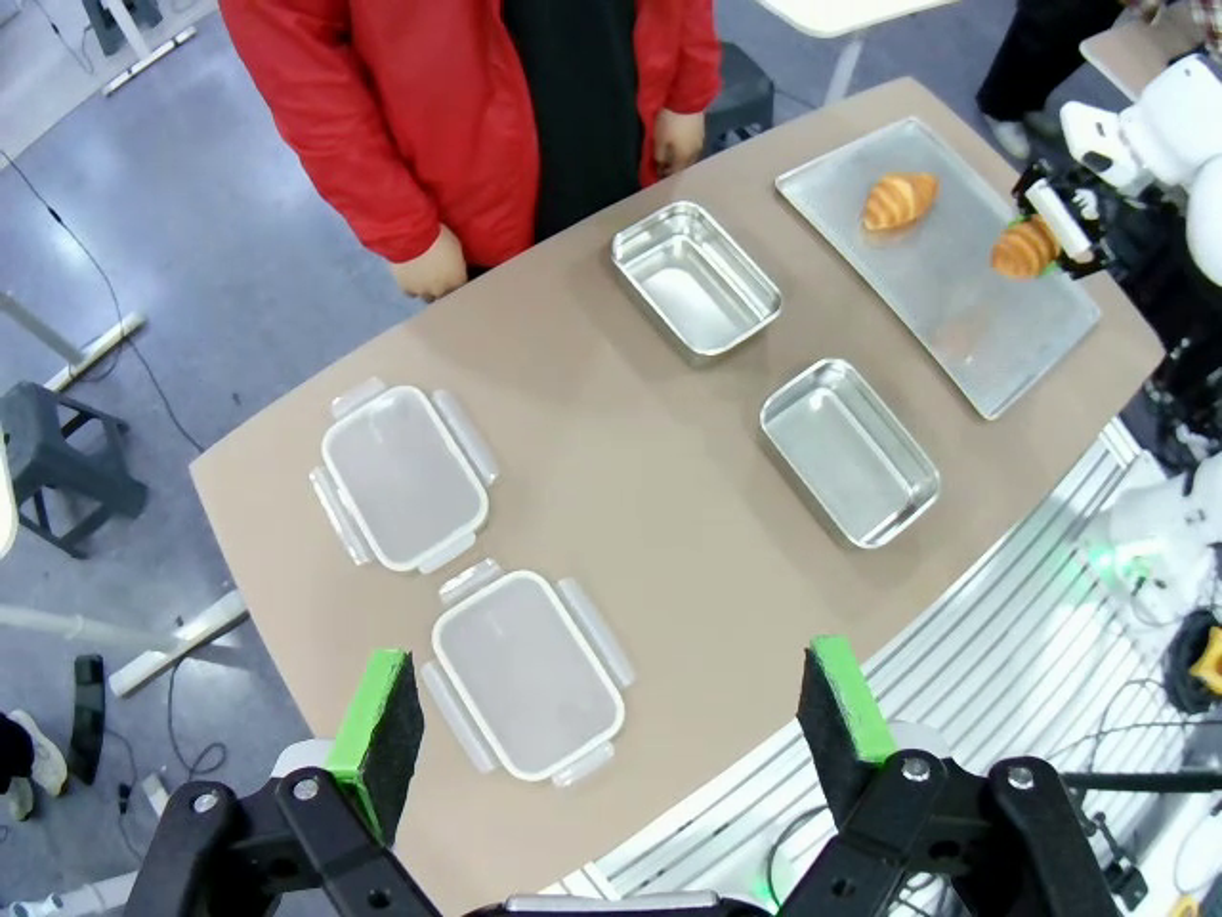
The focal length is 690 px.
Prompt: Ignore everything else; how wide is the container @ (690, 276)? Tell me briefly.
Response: The width across the container @ (690, 276) works out to 181 millimetres.

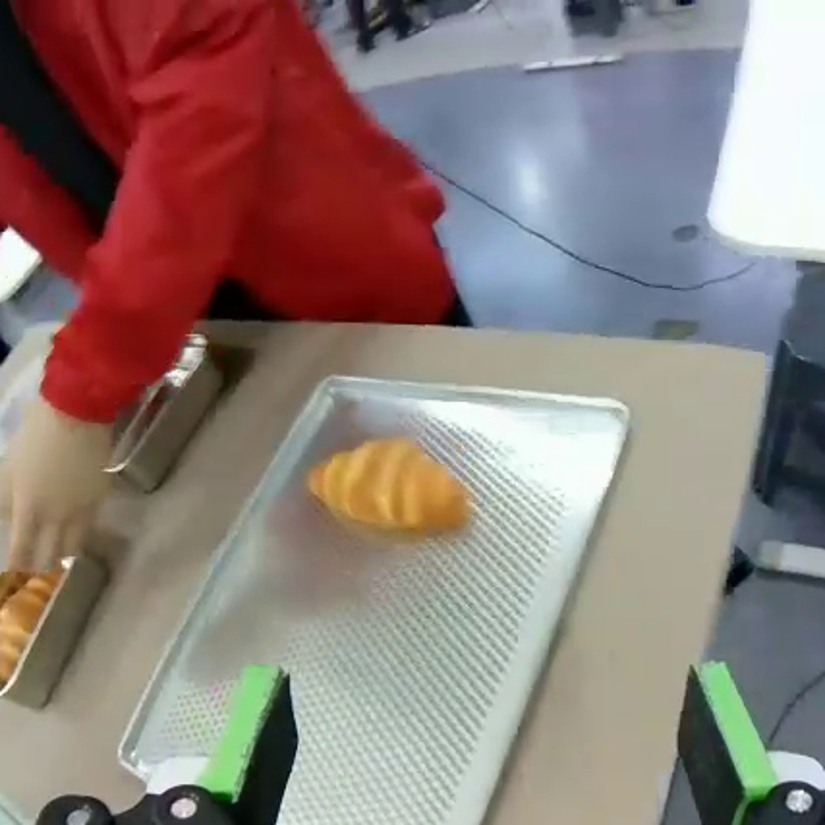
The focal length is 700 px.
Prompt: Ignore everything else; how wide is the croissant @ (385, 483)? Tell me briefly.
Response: The width across the croissant @ (385, 483) works out to 69 millimetres.

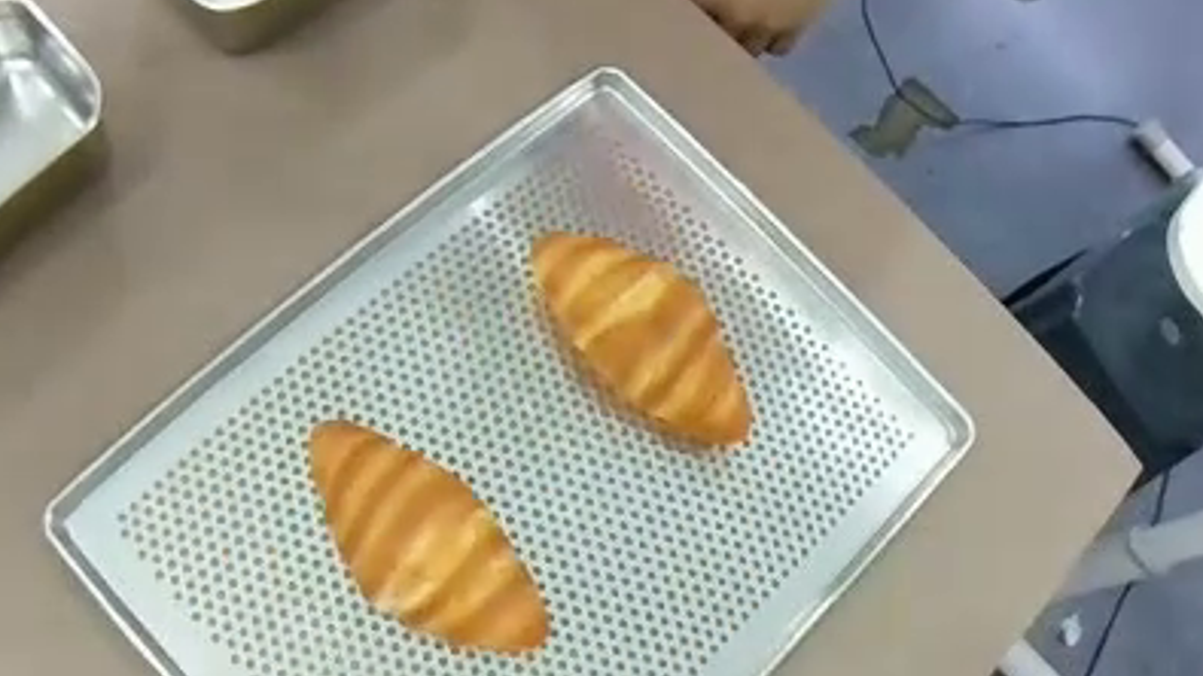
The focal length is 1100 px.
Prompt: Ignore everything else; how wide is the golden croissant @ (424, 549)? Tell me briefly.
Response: The width across the golden croissant @ (424, 549) works out to 68 millimetres.

